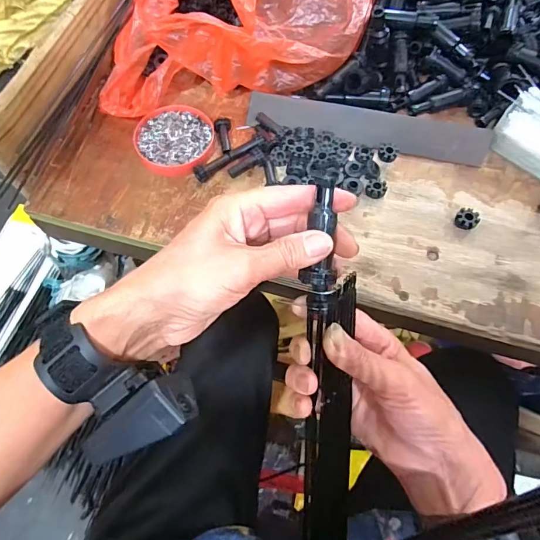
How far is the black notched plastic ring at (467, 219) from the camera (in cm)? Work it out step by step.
Opposite edges: (453, 220), (480, 220)
Real size ≈ 2.5 cm
Size in the image = 480 - 453 = 27 px
Focal length ≈ 410 px
Depth = focal length × real size / size in the image = 410 × 2.5 / 27 = 38.0 cm
